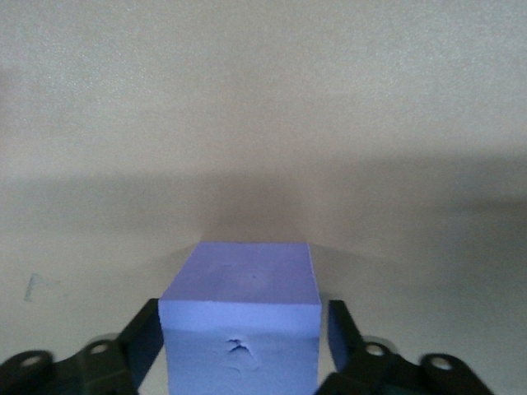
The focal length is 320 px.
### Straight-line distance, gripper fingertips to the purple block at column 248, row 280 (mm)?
roughly 44 mm

